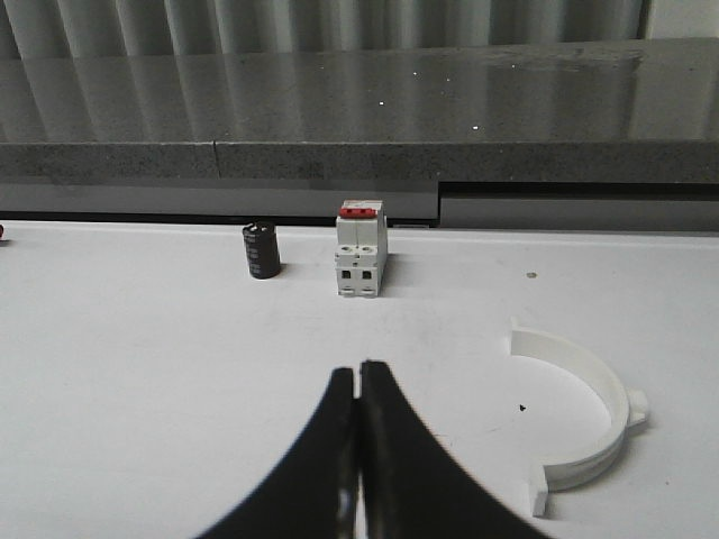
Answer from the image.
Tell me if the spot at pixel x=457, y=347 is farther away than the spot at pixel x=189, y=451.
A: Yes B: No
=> A: Yes
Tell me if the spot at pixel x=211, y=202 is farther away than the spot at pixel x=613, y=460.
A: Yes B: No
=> A: Yes
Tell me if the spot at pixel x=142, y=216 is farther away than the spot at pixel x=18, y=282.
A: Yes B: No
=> A: Yes
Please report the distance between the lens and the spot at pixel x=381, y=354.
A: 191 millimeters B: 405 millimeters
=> B: 405 millimeters
